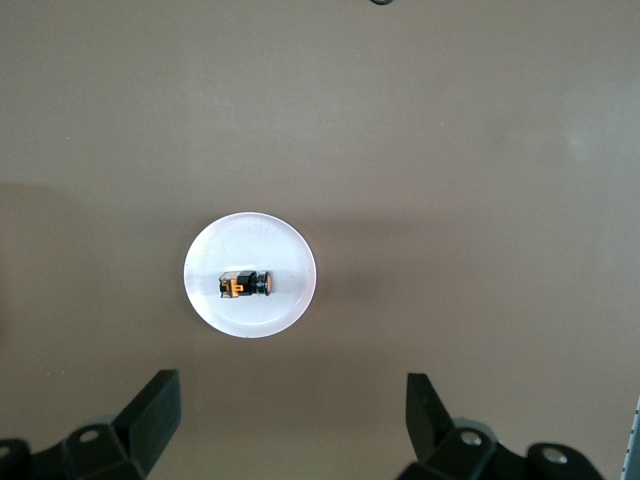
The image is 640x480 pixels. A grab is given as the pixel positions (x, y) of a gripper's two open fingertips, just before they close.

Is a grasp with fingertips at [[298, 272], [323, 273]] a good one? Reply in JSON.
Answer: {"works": true}

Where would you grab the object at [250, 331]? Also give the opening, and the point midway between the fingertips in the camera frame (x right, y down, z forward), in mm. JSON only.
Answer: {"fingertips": [[261, 314], [263, 341]], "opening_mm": 44, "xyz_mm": [-89, 129, 580]}

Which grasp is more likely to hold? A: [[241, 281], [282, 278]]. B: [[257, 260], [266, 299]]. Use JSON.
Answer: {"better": "B", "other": "finger_hits_object"}

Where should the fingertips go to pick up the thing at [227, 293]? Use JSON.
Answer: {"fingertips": [[217, 271], [275, 289]]}

